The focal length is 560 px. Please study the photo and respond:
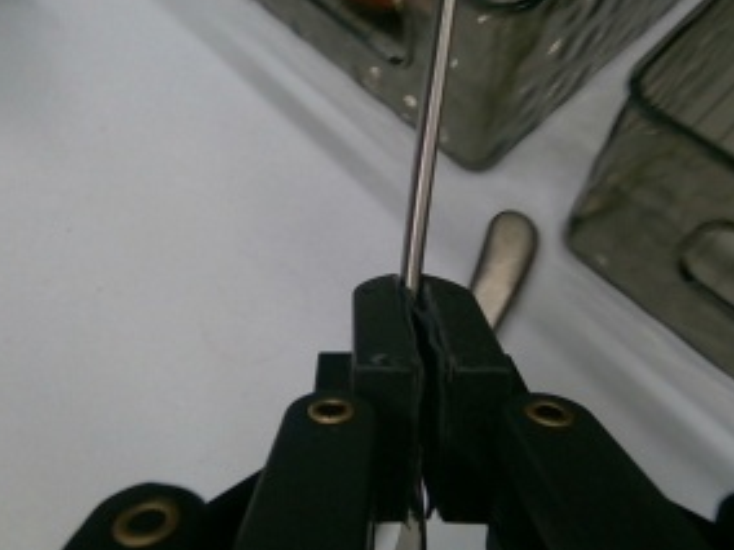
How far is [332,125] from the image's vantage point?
0.223 meters

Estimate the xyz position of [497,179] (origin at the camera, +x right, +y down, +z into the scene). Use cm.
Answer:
(4.8, -3.5, 20.8)

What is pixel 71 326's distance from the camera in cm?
20.0

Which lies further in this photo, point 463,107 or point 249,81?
point 249,81

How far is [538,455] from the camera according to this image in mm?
62

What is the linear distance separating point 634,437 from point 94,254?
0.647 feet

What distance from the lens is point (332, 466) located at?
2.34 inches

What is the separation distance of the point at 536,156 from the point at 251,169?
0.354 feet

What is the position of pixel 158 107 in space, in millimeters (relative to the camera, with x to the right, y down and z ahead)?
(-88, -71, 234)

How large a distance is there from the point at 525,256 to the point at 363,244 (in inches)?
2.22

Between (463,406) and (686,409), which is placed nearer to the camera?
(463,406)

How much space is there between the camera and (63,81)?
9.66 inches

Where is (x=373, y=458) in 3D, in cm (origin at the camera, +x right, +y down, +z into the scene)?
(0.1, 2.0, 6.2)

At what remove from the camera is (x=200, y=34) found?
24.8cm

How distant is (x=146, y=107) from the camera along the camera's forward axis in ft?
0.772

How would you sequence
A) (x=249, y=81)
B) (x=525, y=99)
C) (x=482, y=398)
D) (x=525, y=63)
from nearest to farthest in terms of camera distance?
(x=482, y=398)
(x=525, y=63)
(x=525, y=99)
(x=249, y=81)

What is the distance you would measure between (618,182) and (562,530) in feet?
0.394

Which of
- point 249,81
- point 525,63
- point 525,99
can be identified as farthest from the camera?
point 249,81

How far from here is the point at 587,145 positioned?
0.210 m

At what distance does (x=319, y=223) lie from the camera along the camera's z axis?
0.207m

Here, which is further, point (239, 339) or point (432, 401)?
point (239, 339)

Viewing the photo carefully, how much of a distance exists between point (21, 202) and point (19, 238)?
17 mm

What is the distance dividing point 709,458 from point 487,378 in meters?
0.133
